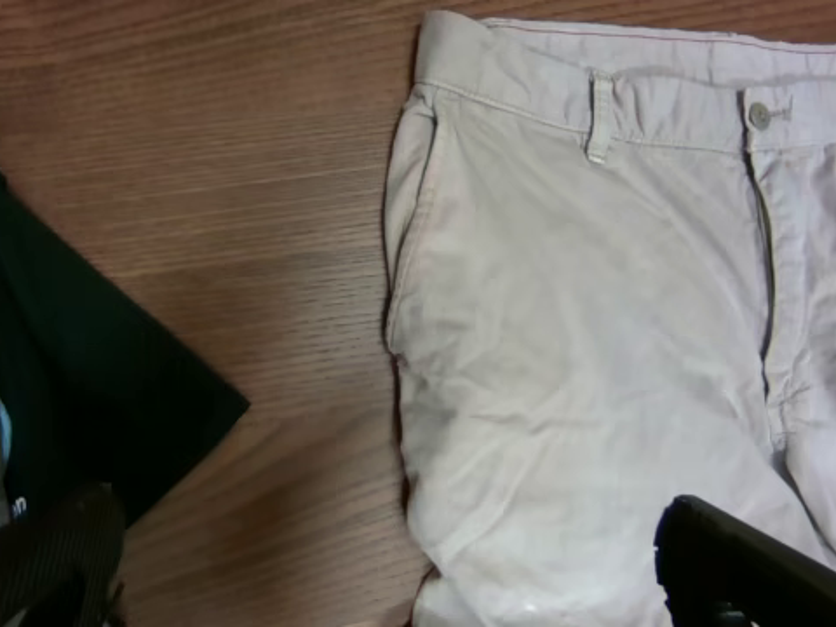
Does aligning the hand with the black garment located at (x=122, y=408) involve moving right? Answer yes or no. no
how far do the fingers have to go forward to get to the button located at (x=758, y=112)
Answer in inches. 12.3 in
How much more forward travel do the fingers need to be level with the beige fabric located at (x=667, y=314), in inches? 9.6 in
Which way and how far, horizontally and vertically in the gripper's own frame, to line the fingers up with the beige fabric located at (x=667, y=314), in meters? 0.169 m to the right and 0.081 m down
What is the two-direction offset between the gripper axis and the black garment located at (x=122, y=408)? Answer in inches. 5.7 in to the left and 4.1 in down
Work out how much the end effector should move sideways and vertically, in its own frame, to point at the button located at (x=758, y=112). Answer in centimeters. 23.4 cm to the right and 3.1 cm up
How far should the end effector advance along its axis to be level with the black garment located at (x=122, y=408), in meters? 0.178 m
